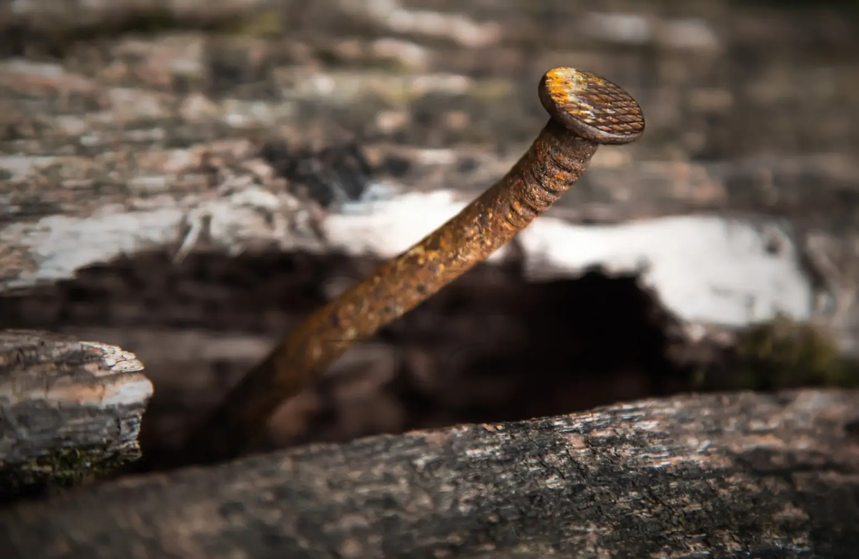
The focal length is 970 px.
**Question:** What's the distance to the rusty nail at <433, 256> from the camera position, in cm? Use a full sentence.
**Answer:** The estimated depth of the rusty nail at <433, 256> from the camera is 8.2 centimetres.

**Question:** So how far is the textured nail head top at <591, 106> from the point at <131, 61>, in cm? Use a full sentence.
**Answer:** The textured nail head top at <591, 106> and the point at <131, 61> sit about 5.8 centimetres from each other.

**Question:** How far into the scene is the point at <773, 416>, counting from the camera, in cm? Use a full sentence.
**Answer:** The z-distance from the camera to the point at <773, 416> is 8.9 centimetres.

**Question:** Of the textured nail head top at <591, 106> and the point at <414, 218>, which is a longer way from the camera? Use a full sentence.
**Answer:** Checking the textured nail head top at <591, 106> against the point at <414, 218>, the farther from the camera turns out to be the point at <414, 218>.

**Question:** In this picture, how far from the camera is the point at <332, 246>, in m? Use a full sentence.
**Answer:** The camera sees the point at <332, 246> at a depth of 0.099 metres.

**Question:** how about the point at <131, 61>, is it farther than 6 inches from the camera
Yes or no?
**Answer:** No

